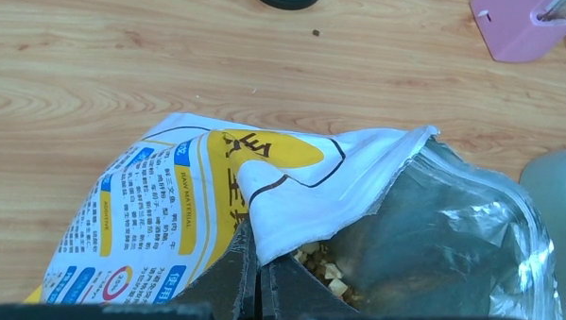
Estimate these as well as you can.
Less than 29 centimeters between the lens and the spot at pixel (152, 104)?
No
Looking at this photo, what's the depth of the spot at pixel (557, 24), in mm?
536 millimeters
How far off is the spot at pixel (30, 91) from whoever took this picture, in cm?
40.3 centimeters
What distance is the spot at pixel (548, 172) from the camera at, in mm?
484 millimeters
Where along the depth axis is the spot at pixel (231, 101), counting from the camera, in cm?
45.5 centimeters
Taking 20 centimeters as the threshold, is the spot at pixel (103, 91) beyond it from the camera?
Yes
